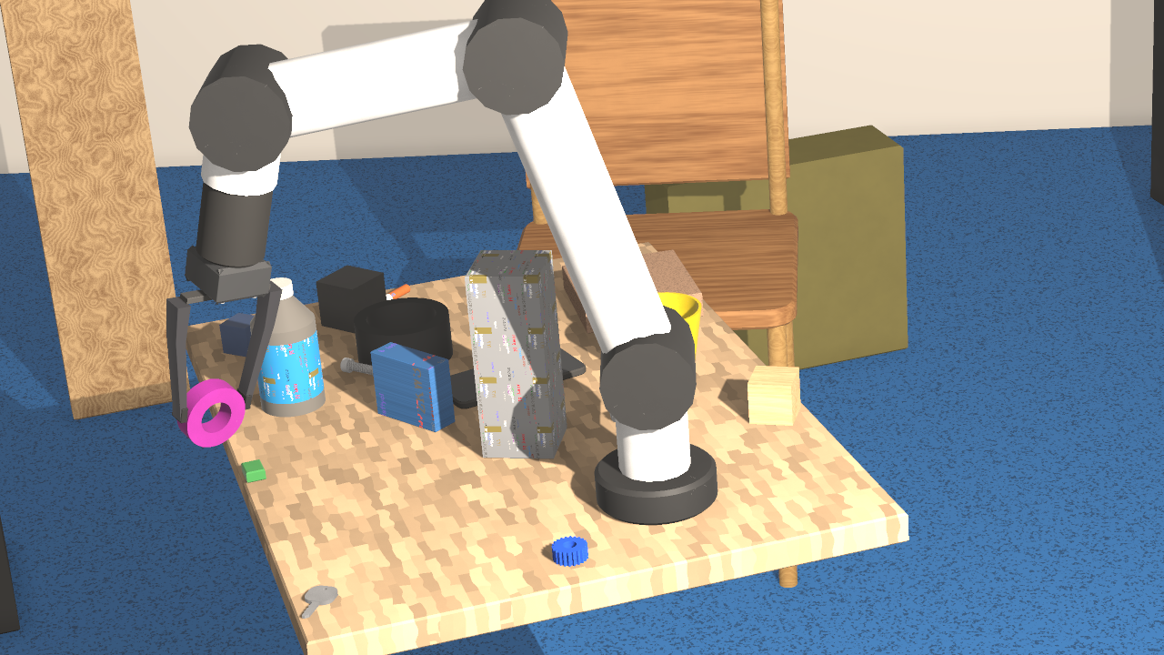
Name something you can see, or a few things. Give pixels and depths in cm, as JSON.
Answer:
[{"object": "cube", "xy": [348, 296], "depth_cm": 268.0}]

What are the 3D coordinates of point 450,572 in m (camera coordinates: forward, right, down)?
(2.175, -0.119, 0.221)

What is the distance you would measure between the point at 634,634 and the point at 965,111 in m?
2.267

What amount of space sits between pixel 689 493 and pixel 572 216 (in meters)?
0.287

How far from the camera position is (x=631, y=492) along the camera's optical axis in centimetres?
221.9

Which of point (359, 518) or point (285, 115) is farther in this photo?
point (359, 518)

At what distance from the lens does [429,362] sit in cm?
243.1

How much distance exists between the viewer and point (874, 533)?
2.210m

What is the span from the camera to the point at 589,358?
2.584m

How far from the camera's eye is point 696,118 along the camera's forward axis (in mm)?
3784

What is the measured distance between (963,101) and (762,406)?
3193 millimetres

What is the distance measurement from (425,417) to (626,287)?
0.372m

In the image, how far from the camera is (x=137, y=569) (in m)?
3.872

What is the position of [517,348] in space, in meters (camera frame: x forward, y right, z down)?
(2.327, -0.062, 0.021)

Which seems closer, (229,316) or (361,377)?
(361,377)

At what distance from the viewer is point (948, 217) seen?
16.448ft

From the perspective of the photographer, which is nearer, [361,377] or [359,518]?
[359,518]

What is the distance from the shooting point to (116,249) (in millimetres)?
4317
